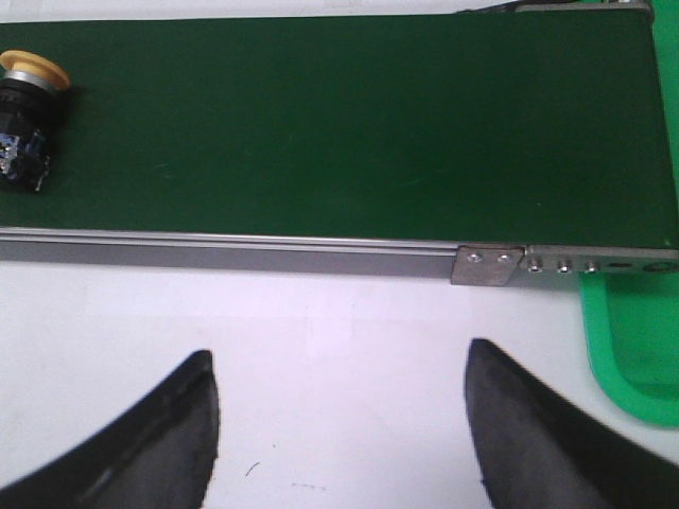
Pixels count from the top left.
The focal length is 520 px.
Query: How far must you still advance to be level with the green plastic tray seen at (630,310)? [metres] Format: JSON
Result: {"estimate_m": 0.192}
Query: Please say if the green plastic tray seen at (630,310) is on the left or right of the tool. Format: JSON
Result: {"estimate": "right"}
